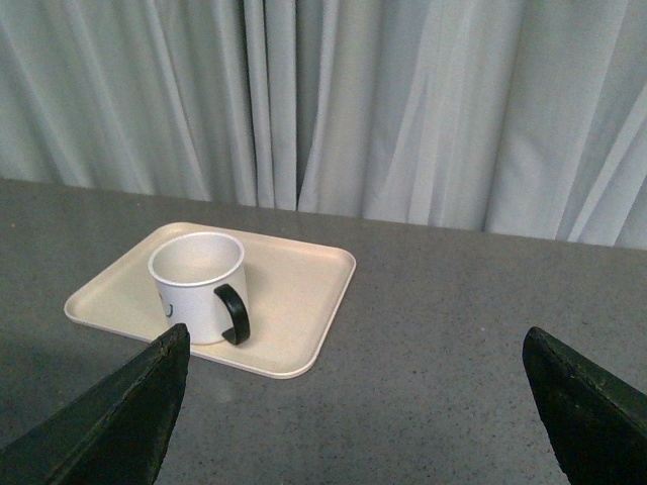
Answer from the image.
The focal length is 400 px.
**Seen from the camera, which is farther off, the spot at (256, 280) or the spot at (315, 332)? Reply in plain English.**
Between the spot at (256, 280) and the spot at (315, 332), the object deeper in the scene is the spot at (256, 280).

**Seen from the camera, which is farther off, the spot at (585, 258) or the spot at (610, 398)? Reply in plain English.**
Between the spot at (585, 258) and the spot at (610, 398), the object deeper in the scene is the spot at (585, 258).

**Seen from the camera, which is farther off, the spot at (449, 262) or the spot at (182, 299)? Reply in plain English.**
Between the spot at (449, 262) and the spot at (182, 299), the object deeper in the scene is the spot at (449, 262).

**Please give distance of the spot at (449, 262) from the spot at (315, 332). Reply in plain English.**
The actual distance between the spot at (449, 262) and the spot at (315, 332) is close to 22.4 cm.

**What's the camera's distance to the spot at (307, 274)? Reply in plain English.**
The picture puts the spot at (307, 274) at a depth of 52.8 cm.

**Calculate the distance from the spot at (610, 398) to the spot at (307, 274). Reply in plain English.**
distance from the spot at (610, 398) to the spot at (307, 274) is roughly 46.2 cm

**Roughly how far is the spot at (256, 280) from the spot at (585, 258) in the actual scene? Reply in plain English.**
Between the spot at (256, 280) and the spot at (585, 258), the distance is 44.7 cm.

